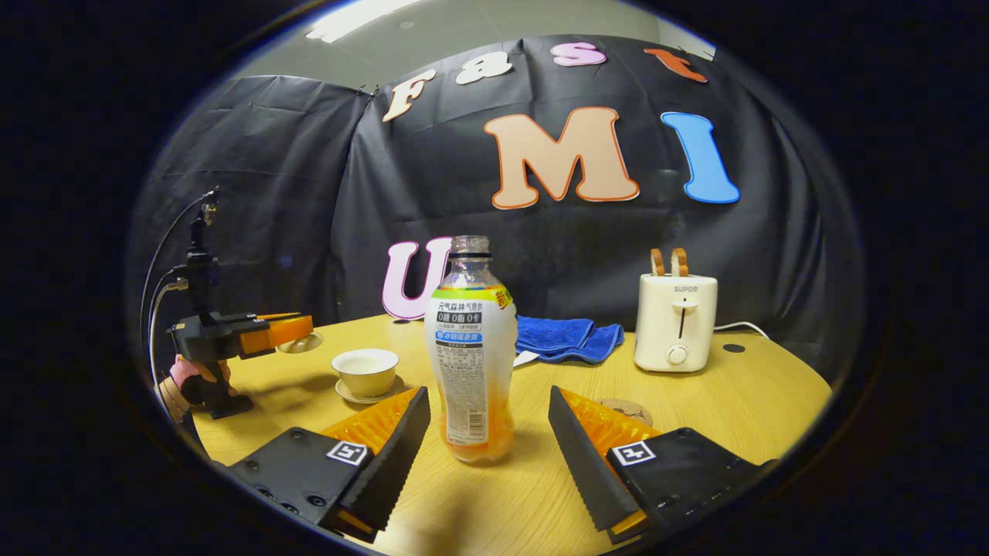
<question>how wide would u say the bottle is
I need it in cm. Answer in JSON.</question>
<answer>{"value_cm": 5.9}</answer>
<question>which is deeper the bottle or the blue towel near (551, 338)
Answer in JSON.</question>
<answer>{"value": "blue towel"}</answer>
<question>Guess how far the round cork coaster is from the lens. I need it in cm. Answer in JSON.</question>
<answer>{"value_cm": 24.3}</answer>
